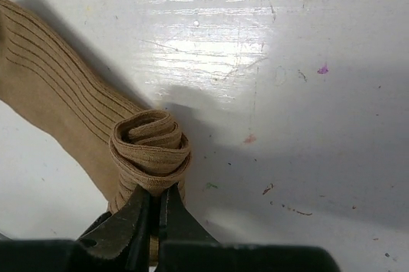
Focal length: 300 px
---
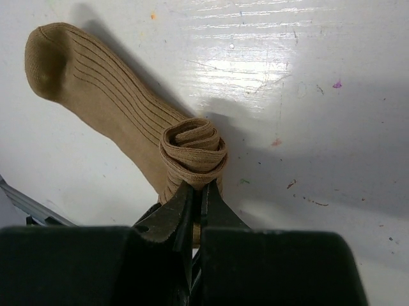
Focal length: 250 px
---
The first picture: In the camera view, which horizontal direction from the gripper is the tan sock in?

left

